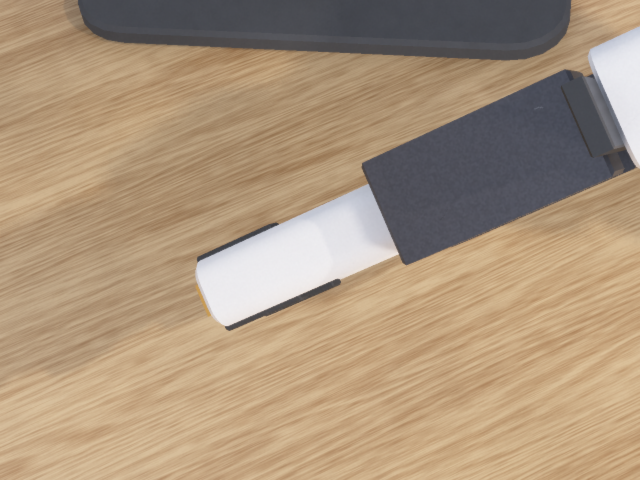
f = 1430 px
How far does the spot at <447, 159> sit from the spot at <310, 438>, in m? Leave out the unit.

0.171

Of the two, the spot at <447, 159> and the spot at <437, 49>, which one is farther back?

spot at <437, 49>

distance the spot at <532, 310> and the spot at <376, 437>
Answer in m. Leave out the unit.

0.078

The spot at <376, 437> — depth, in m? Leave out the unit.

0.505

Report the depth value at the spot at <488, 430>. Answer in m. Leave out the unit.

0.503

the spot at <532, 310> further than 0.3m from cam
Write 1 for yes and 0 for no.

1

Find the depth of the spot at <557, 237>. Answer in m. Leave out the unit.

0.552

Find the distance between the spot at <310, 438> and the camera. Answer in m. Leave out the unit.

0.507

